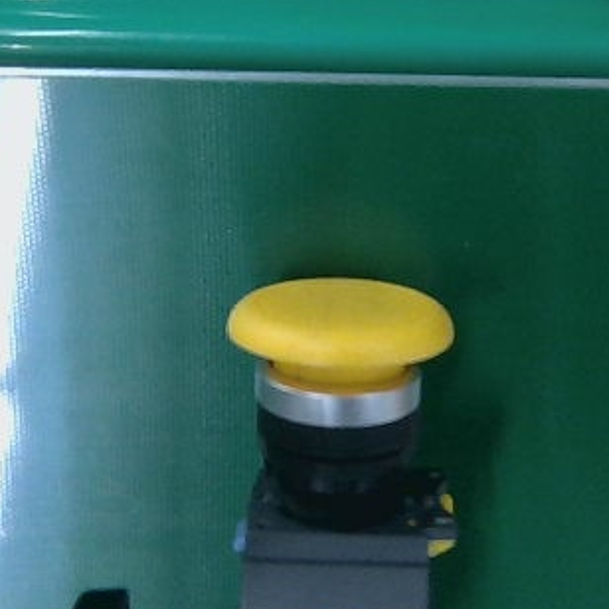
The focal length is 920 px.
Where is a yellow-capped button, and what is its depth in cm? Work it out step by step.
Pixel: (347, 337)
Edge pixels: (227, 328), (450, 342)
Size in the image = √((450 - 227)² + (342 - 328)²) = 223 px
Physical size ≈ 4.0 cm
Depth = focal length · physical size / size in the image = 920 · 4.0 / 223 = 16.5 cm
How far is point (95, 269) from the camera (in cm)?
17.5
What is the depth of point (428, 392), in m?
0.178
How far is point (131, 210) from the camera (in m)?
0.173
